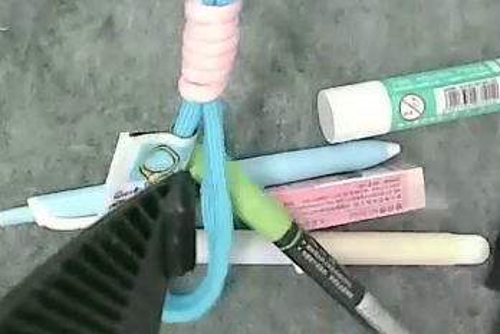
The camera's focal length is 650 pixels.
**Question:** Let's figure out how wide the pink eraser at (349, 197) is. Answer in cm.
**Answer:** roughly 1.7 centimetres

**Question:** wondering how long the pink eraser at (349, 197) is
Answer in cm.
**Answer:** roughly 5.3 centimetres

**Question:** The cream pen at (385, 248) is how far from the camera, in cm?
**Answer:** roughly 24.1 centimetres

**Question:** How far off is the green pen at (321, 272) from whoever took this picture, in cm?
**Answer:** roughly 23.5 centimetres

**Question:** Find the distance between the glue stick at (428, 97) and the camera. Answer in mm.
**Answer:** roughly 236 millimetres

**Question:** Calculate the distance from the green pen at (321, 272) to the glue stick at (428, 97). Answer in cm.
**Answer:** roughly 7.5 centimetres

